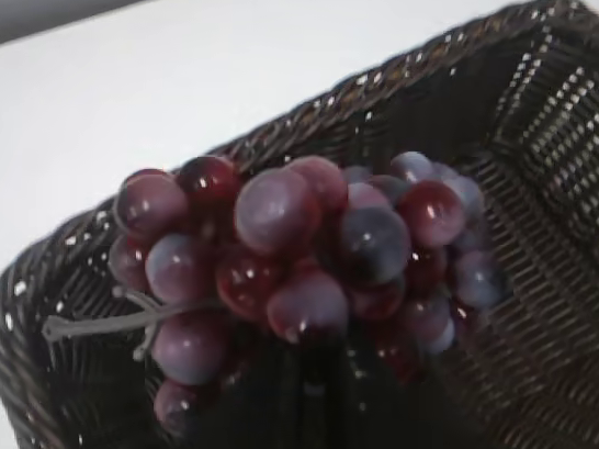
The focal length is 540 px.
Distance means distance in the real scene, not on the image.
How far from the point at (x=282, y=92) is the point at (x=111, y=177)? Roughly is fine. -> ~11 cm
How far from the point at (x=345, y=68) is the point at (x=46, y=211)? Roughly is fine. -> ~20 cm
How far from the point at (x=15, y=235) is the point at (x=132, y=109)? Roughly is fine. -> ~10 cm
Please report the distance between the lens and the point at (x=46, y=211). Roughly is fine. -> ~30 cm
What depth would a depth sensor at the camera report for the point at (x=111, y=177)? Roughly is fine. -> ~31 cm
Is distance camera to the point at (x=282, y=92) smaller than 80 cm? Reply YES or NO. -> YES
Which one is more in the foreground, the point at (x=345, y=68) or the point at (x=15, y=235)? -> the point at (x=15, y=235)
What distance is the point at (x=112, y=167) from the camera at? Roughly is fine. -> ~31 cm
